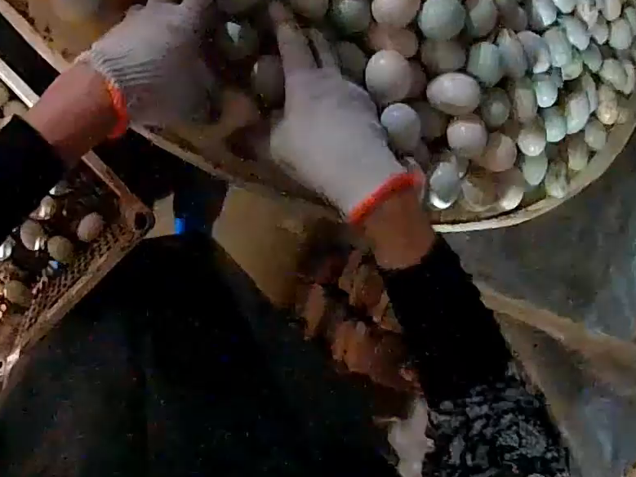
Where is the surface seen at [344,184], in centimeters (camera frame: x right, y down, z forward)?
(2.0, -3.9, 36.9)

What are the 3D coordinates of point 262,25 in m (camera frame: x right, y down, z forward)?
(-0.039, -0.182, 0.405)

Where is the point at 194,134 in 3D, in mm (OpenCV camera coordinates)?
(-95, -82, 378)

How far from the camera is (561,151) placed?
0.55m

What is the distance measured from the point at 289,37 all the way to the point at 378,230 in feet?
0.54

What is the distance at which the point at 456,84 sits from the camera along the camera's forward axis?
1.502 feet

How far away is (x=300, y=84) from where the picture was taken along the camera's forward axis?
374mm

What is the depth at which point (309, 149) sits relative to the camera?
37.0 centimetres

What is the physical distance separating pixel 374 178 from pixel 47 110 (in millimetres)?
234

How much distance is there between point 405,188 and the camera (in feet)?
1.25

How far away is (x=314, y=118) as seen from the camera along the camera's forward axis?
374mm

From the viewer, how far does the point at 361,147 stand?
374 millimetres

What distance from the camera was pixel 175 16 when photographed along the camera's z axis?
0.33m

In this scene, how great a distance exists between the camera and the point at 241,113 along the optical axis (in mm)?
394
